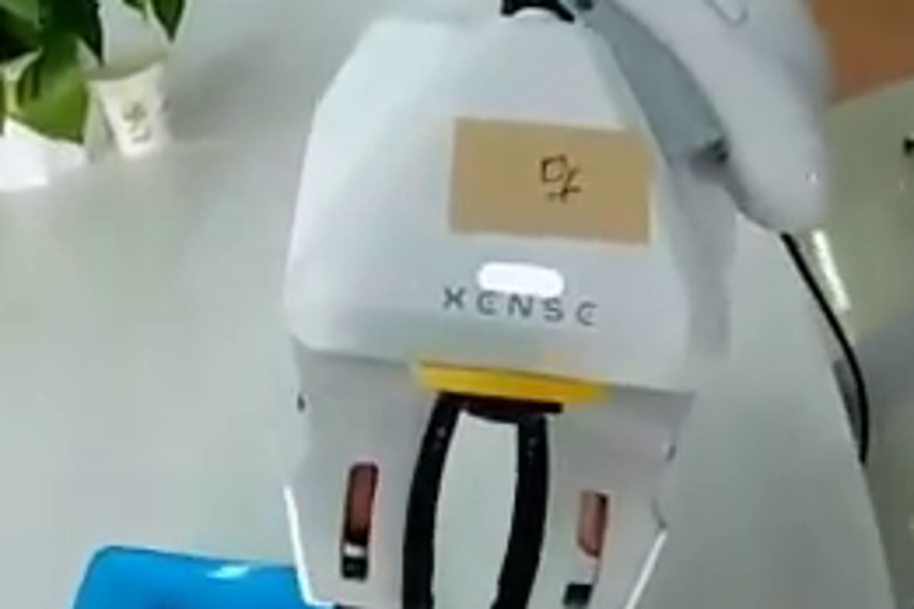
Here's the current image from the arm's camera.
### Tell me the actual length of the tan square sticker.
2.5 centimeters

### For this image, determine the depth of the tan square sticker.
9.0 centimeters

